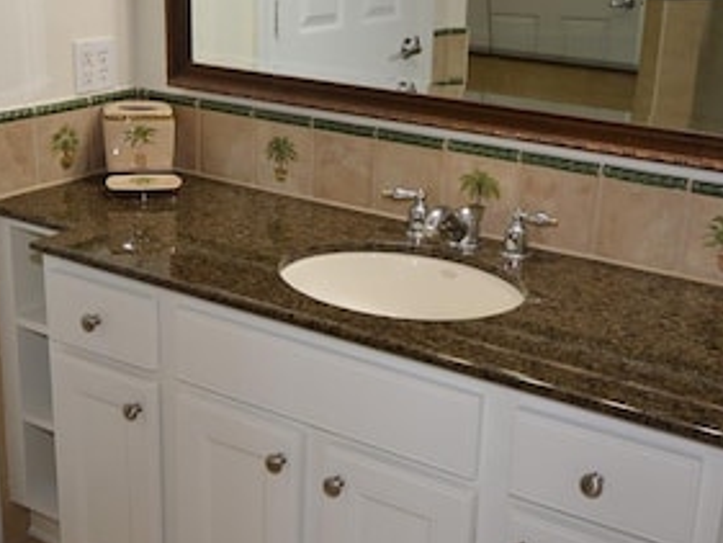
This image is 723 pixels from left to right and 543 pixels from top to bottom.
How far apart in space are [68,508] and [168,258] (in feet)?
1.98

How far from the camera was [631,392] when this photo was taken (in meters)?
1.40

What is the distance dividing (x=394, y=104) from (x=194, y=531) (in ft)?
2.92

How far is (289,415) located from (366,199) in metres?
0.59

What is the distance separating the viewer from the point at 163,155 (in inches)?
88.6

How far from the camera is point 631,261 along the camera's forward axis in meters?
1.85

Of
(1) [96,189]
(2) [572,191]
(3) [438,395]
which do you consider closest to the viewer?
(3) [438,395]

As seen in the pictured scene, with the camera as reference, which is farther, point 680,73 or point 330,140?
point 330,140

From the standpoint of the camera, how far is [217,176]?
234cm

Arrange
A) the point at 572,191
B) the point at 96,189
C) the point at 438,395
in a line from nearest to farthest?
the point at 438,395 → the point at 572,191 → the point at 96,189

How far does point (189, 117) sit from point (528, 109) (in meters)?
0.81

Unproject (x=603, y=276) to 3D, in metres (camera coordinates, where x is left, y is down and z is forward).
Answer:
(-0.41, 0.01, 1.82)

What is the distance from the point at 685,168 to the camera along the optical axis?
176cm

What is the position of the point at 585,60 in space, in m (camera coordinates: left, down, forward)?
(-0.39, -0.37, 1.85)

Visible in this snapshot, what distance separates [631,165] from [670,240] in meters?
0.14

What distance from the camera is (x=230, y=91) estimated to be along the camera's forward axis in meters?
2.26

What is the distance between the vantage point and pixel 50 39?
2176 mm

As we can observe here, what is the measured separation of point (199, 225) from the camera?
2.04m

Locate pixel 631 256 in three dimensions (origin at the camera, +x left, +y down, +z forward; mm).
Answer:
(-473, -27, 1852)

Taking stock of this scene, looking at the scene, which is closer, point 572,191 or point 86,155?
point 572,191

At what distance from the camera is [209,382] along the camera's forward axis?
1.78 metres

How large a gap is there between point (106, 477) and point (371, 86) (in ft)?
3.01

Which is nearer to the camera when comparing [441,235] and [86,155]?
[441,235]
